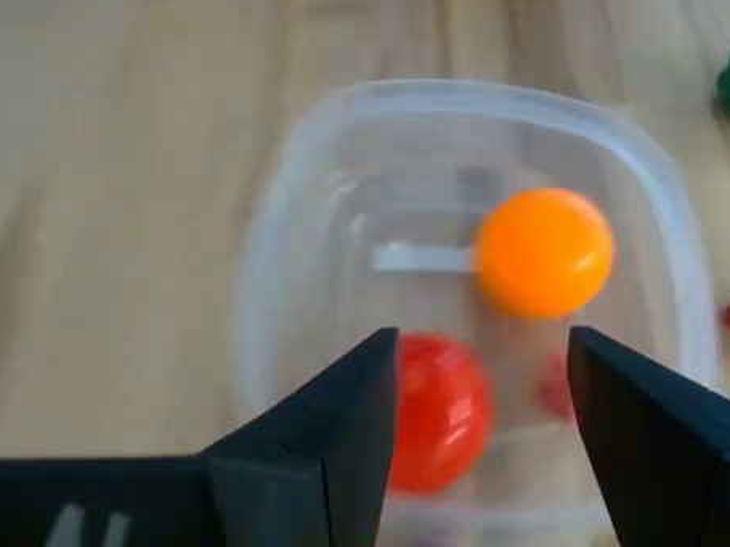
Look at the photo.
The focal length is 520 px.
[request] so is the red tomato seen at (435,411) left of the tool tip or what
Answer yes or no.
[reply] yes
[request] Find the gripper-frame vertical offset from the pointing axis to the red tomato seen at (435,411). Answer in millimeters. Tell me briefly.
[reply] Move the gripper 47 mm down.
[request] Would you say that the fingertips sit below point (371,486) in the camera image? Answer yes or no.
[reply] No.
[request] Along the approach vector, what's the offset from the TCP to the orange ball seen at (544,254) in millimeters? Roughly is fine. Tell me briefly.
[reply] 93 mm more.
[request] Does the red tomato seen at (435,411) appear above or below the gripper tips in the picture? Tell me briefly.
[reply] The red tomato seen at (435,411) appears below the gripper tips in the picture.
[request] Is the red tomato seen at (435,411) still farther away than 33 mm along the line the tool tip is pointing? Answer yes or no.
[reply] yes
